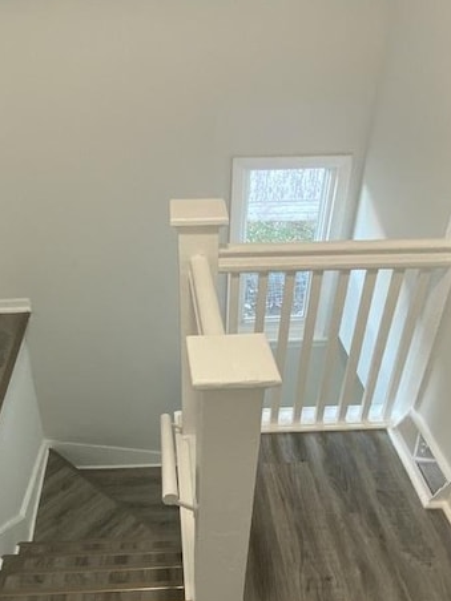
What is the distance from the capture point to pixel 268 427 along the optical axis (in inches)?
94.6

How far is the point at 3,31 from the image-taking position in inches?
105

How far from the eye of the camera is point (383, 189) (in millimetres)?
2941

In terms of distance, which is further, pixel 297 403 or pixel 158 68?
pixel 158 68

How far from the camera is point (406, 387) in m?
2.39

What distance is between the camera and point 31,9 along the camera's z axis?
2636 mm

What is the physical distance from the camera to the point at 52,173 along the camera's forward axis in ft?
9.96

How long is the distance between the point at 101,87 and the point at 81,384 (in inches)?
67.1

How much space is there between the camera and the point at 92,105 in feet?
9.53

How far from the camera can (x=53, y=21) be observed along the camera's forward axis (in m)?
2.68

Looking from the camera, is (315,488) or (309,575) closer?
(309,575)

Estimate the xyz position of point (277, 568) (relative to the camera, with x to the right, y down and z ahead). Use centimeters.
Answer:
(17, 86, 180)

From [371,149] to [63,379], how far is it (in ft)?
7.05

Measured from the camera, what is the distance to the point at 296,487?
2137mm

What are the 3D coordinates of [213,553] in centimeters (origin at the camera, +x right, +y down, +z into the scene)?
(-3, 64, 142)

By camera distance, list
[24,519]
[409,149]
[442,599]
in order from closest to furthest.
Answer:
1. [442,599]
2. [409,149]
3. [24,519]

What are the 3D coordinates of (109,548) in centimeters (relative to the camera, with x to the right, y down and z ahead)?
(-57, 121, 273)

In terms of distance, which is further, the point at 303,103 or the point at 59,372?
the point at 59,372

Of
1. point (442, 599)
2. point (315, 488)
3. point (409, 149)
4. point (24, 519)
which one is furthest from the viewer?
point (24, 519)

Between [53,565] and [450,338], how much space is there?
1.93 m

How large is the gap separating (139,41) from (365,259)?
4.76 feet

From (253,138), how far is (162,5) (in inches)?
27.4

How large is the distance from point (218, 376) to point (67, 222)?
7.30 ft
